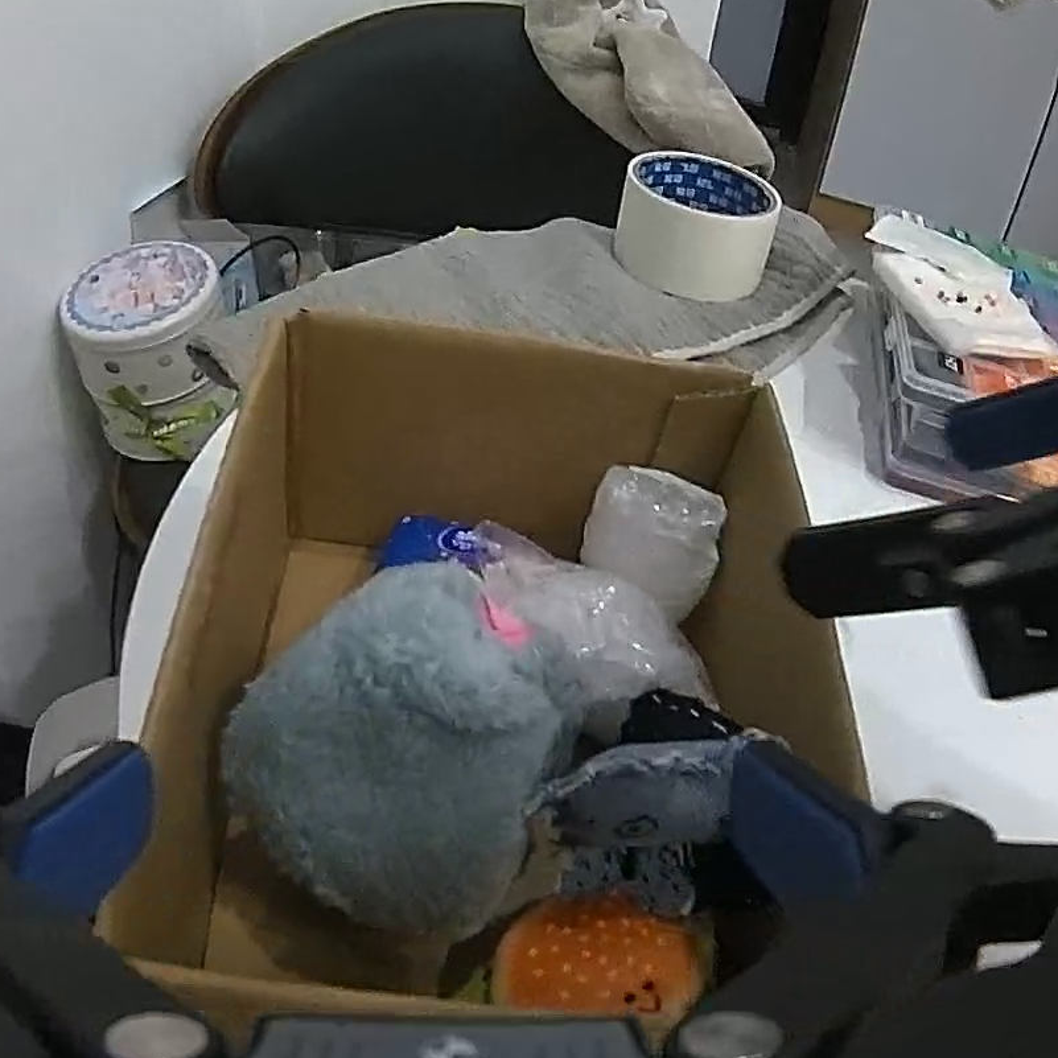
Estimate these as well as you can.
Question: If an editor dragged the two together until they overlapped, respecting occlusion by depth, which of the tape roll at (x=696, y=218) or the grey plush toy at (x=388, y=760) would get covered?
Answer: the tape roll

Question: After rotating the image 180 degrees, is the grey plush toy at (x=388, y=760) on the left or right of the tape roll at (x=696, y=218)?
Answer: right

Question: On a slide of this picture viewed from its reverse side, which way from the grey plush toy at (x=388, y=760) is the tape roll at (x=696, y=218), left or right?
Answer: left

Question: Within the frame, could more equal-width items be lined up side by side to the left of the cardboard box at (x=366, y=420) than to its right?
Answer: no

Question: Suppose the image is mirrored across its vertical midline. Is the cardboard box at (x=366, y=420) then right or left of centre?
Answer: right

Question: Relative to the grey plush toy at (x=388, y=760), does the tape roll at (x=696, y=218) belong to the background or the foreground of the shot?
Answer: the background

